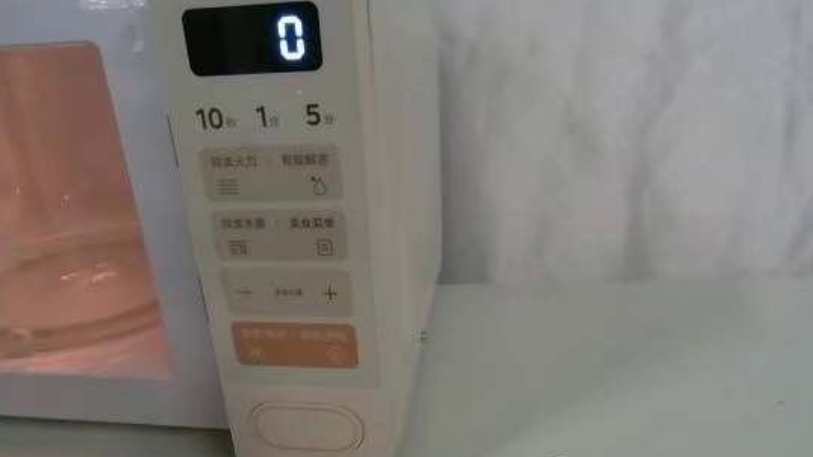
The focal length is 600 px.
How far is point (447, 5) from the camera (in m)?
0.52
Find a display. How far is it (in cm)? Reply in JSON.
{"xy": [255, 40], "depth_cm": 21.8}
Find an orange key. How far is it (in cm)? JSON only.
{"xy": [295, 348], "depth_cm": 27.0}
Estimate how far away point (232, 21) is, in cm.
21.6
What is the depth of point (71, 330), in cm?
37.6
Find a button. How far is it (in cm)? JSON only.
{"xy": [305, 430], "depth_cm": 28.9}
